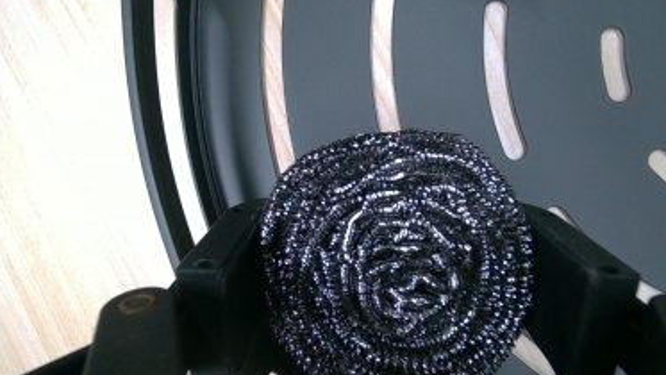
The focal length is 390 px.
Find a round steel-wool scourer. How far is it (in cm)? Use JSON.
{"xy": [397, 240], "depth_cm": 6.2}
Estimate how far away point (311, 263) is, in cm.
6.5
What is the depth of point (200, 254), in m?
0.07
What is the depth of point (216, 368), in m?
0.07
